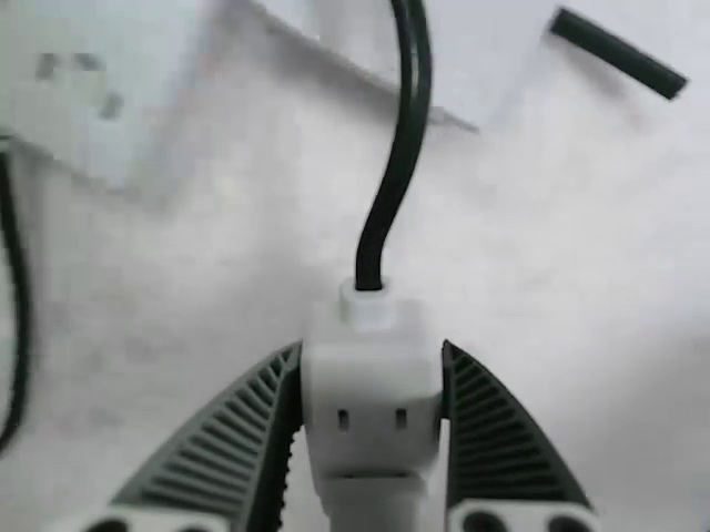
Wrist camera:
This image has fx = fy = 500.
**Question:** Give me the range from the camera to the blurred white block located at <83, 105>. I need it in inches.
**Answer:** approx. 3.8 in

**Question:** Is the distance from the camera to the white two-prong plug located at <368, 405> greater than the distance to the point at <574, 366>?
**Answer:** no

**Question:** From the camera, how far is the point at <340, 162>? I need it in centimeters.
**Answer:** approx. 12.2 cm

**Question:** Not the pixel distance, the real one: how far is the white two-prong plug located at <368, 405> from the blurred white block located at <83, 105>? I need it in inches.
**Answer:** approx. 3.1 in

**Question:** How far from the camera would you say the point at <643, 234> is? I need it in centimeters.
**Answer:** approx. 13.3 cm

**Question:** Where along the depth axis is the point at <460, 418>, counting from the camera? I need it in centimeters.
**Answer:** approx. 9.8 cm

